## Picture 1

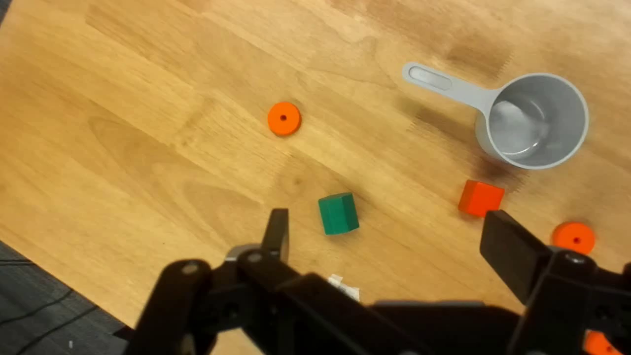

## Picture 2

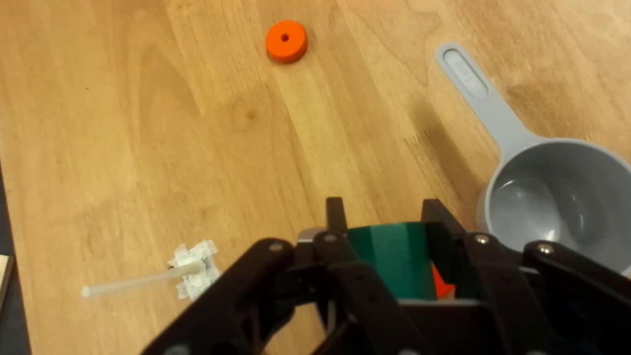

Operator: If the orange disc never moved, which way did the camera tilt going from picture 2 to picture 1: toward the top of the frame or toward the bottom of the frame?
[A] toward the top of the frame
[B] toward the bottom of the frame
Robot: A
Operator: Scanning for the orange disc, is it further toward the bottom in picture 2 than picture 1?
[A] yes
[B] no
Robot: B
